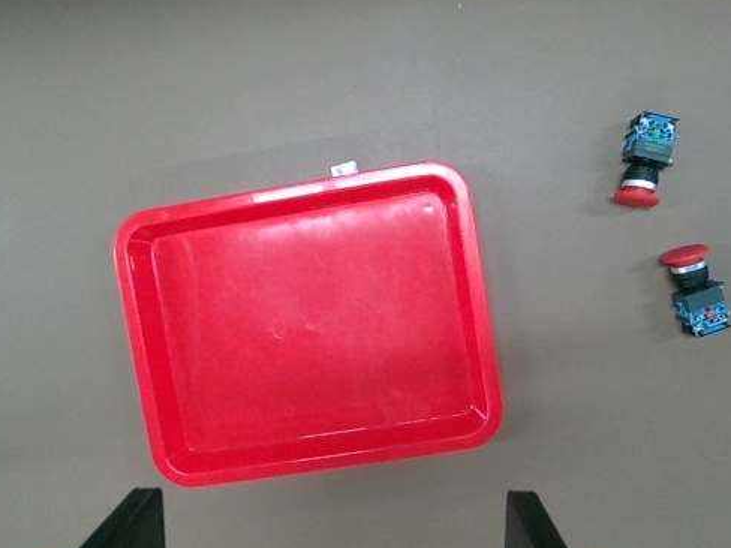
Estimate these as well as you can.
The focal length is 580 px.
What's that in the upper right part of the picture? It's a push button switch with a red mushroom-shaped cap and a blue and black body.
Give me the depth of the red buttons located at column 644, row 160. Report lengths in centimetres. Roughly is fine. 51 cm
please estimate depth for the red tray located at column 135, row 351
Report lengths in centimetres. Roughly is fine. 54 cm
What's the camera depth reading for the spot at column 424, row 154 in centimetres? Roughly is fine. 54 cm
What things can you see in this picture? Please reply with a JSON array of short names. ["red tray", "red push button switch", "red push button switch", "small white object", "black gripper fingers", "grey surface"]
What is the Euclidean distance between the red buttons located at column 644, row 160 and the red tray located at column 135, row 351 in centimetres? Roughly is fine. 49 cm
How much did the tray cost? I can't tell what the tray cost from this photo.
